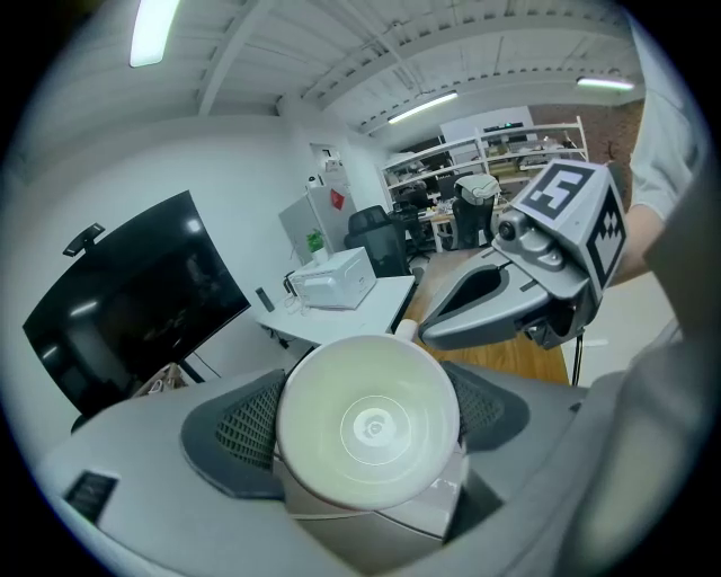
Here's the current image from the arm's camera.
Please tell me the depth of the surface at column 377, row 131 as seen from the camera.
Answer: 3.20 m
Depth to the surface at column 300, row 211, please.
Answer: 1.33 m
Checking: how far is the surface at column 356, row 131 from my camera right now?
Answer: 2.69 m
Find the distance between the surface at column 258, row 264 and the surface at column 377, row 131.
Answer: 4.09 m
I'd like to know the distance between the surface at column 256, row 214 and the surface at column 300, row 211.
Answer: 0.43 m
